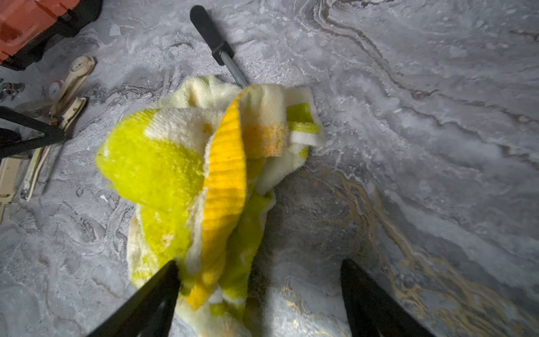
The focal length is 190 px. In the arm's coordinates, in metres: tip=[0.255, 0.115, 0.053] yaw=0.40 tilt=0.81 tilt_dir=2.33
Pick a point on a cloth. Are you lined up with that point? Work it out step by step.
Cloth: pixel (197, 157)
Where the gripper would land, going straight down: (284, 258)
Error right in the image ≈ -0.028 m
Error up in the image ≈ 0.053 m
Image right, in the arm's axes = (cos(yaw), sin(yaw)) = (cos(0.40), sin(0.40)) = (0.921, 0.389)
Image up, in the arm's axes = (-sin(yaw), cos(yaw)) = (-0.389, 0.921)
Move = error right × image right + error up × image up = -0.028 × (0.921, 0.389) + 0.053 × (-0.389, 0.921) = (-0.046, 0.038) m
Target = tip + move = (0.255, 0.115) + (-0.046, 0.038) = (0.209, 0.153) m
Length of the move = √((-0.046)² + 0.038²) = 0.060 m
Lined up (within 0.02 m)? 0.060 ≥ 0.02, so no
